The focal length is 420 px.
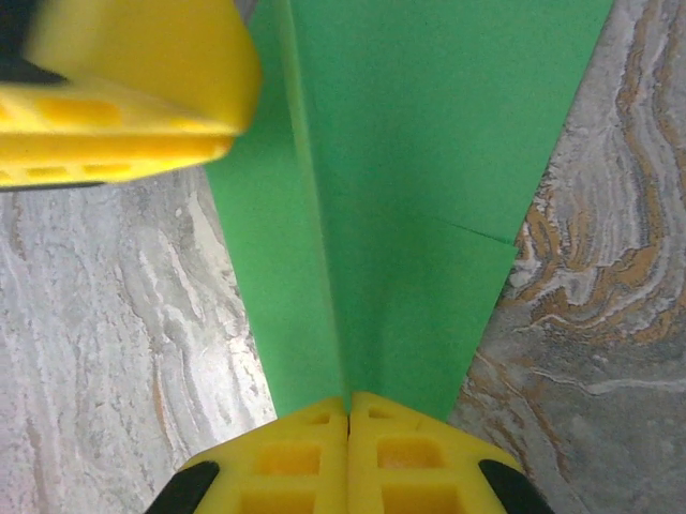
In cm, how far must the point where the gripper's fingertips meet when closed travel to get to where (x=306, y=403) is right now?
2.1

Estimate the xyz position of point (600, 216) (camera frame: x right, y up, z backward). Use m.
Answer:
(0.056, 0.009, -0.091)

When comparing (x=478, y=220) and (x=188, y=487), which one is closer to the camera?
(x=188, y=487)

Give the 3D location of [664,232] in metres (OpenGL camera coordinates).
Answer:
(0.067, 0.005, -0.087)

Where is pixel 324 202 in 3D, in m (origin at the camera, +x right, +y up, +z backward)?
(-0.005, 0.015, -0.114)

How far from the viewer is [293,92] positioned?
0.120 m

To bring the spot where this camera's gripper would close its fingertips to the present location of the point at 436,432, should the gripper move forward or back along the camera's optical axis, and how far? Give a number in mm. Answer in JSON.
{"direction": "back", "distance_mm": 22}

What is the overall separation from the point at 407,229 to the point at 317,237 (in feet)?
0.082

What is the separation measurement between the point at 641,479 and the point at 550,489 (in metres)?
0.017

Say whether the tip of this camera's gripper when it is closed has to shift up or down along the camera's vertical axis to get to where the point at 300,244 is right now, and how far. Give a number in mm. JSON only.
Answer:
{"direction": "up", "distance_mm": 39}

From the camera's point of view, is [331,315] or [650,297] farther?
[331,315]

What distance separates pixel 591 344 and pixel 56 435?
16.4cm

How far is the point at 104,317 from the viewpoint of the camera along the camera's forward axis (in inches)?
5.47

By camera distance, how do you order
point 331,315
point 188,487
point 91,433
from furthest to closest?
point 91,433 → point 331,315 → point 188,487

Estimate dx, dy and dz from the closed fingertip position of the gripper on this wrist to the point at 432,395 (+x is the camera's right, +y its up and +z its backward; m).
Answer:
(0.020, 0.002, -0.006)

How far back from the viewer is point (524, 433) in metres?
0.092

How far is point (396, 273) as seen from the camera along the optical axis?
0.105m

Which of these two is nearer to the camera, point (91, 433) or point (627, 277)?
point (627, 277)

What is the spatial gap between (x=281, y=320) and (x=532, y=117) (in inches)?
3.21

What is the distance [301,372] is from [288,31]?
0.098 metres

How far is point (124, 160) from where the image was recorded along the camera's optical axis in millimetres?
87

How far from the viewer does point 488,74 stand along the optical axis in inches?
3.97

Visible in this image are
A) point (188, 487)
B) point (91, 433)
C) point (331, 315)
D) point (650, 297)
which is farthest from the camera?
point (91, 433)

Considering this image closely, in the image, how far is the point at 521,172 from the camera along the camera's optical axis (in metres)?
0.098

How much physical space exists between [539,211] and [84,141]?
9.7 cm

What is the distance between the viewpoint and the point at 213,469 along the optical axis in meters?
0.062

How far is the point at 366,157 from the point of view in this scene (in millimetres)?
111
